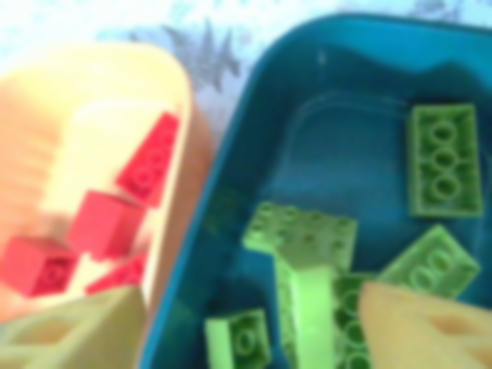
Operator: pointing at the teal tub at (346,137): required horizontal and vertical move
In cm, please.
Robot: 6.7cm to the right and 1.4cm up
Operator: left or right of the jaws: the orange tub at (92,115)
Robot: left
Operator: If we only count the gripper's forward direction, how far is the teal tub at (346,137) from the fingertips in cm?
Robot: 13.0cm
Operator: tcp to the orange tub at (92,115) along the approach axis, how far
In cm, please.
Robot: 19.2cm
